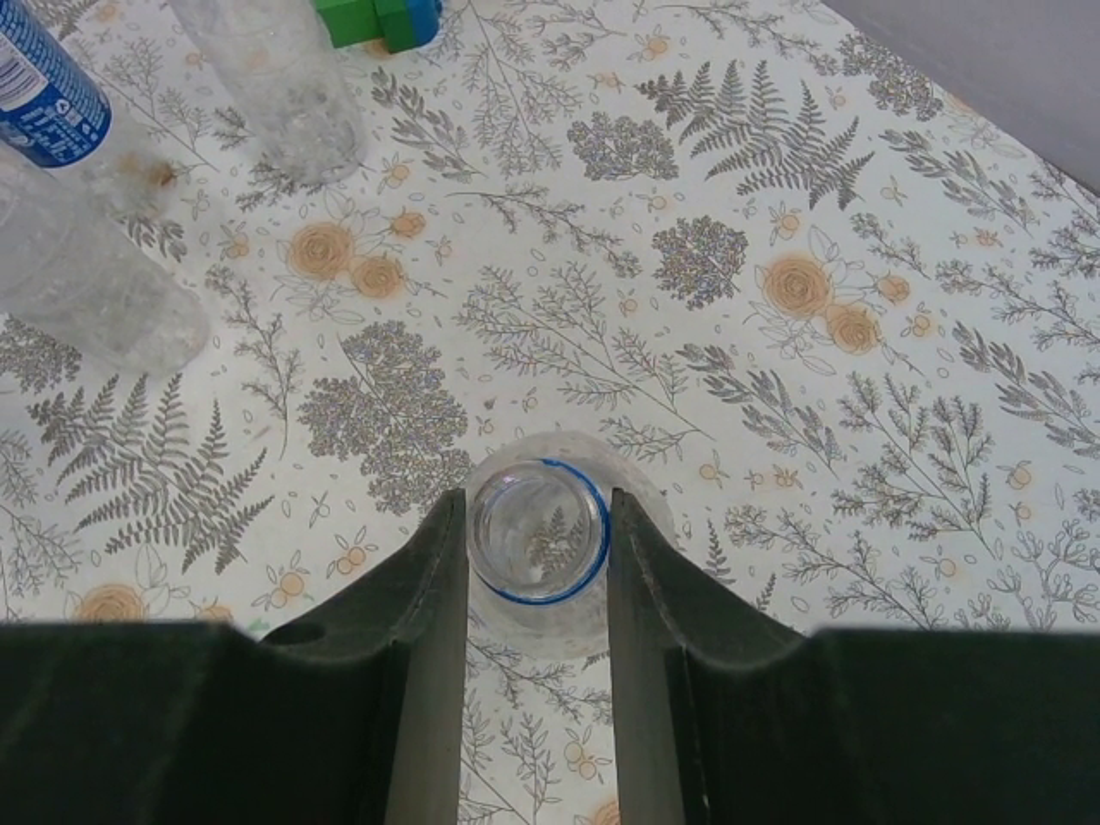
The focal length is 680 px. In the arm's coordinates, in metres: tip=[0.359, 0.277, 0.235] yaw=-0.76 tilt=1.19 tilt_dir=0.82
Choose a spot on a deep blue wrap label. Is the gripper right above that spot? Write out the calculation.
Deep blue wrap label: at (55, 112)
Where the gripper would land: (554, 583)
Gap right in the picture ≈ -0.246 m
Gap up in the picture ≈ 0.218 m
Picture right, in the arm's axes = (cos(yaw), sin(yaw)) = (cos(-0.76), sin(-0.76)) = (0.725, -0.689)
Picture up, in the arm's axes = (-sin(yaw), cos(yaw)) = (0.689, 0.725)
Move = gap right × picture right + gap up × picture up = -0.246 × (0.725, -0.689) + 0.218 × (0.689, 0.725) = (-0.028, 0.328) m
New position = tip + move = (0.359, 0.277) + (-0.028, 0.328) = (0.331, 0.605) m
Length of the move = √((-0.028)² + 0.328²) = 0.329 m
Lined up (within 0.02 m)? 0.329 ≥ 0.02, so no
